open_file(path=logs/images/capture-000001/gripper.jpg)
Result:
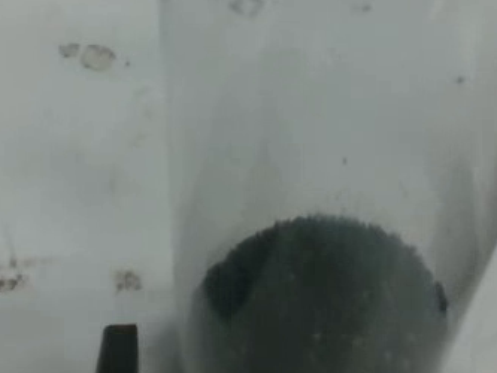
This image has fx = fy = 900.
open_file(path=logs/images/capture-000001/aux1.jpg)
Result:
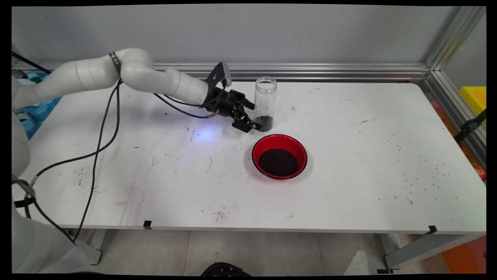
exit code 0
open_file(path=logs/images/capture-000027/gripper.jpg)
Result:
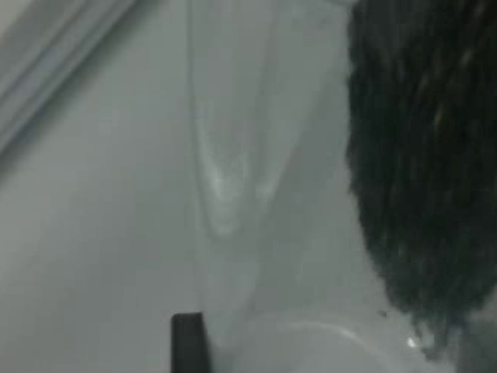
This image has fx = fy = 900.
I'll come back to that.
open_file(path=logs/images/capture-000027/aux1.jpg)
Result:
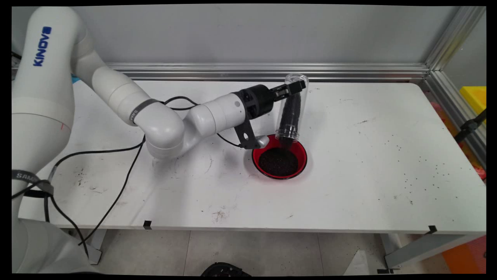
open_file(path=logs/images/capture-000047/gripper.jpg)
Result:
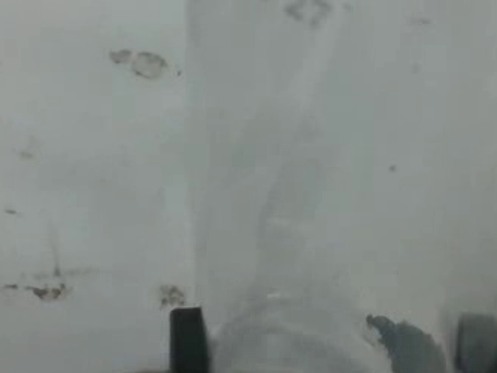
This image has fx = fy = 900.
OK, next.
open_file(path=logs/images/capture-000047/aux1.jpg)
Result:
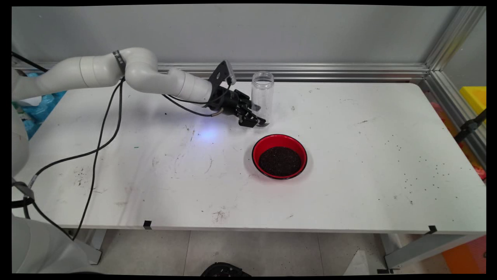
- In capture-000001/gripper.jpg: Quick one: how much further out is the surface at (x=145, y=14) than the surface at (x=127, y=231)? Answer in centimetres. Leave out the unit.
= 6.3
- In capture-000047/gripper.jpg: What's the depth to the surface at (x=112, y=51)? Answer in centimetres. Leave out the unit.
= 32.2
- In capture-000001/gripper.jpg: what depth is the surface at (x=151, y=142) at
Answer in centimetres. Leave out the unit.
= 29.7
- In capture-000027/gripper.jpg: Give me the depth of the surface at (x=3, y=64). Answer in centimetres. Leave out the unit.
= 95.4
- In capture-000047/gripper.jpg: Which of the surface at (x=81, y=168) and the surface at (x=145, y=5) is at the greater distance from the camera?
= surface at (x=145, y=5)
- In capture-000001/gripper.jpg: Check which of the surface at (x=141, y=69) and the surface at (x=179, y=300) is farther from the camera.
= surface at (x=141, y=69)
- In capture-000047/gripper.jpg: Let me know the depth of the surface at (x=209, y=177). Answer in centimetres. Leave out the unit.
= 29.4
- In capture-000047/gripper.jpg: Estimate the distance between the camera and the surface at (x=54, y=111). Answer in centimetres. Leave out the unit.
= 30.3
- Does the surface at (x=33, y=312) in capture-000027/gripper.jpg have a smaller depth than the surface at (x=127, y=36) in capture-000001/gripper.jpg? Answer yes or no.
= no
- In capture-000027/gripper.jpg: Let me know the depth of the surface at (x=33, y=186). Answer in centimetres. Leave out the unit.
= 91.1
